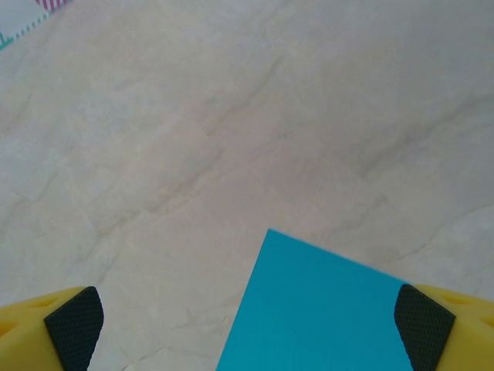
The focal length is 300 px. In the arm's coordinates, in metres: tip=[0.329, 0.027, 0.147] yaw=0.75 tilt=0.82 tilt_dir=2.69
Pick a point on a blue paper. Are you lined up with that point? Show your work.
Blue paper: at (316, 309)
Spot straight below the gripper: (318, 287)
Offset right in the picture ≈ -0.002 m
Offset up in the picture ≈ -0.014 m
Picture right, in the arm's axes = (cos(yaw), sin(yaw)) = (cos(0.75), sin(0.75)) = (0.732, 0.682)
Picture up, in the arm's axes = (-sin(yaw), cos(yaw)) = (-0.682, 0.732)
Move = offset right × picture right + offset up × picture up = -0.002 × (0.732, 0.682) + (-0.014) × (-0.682, 0.732) = (0.008, -0.012) m
New position = tip + move = (0.329, 0.027) + (0.008, -0.012) = (0.337, 0.015) m
Distance to move = √(0.008² + (-0.012)²) = 0.014 m
Lined up (within 0.02 m)? 0.014 < 0.02, so yes
